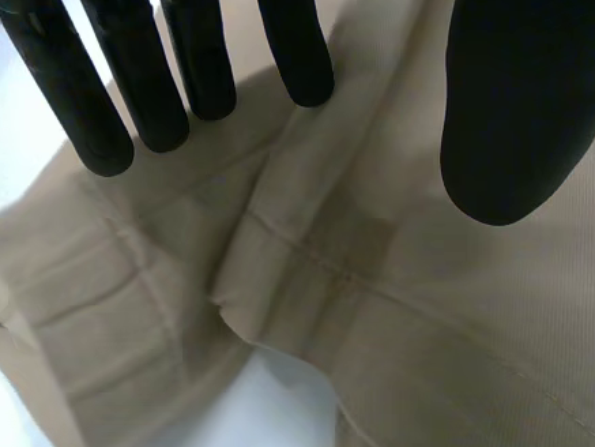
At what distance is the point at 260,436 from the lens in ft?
0.613

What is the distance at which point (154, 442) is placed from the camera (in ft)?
0.663

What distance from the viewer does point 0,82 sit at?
51.3 centimetres

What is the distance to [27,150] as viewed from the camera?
389 mm

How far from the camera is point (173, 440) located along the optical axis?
0.654ft
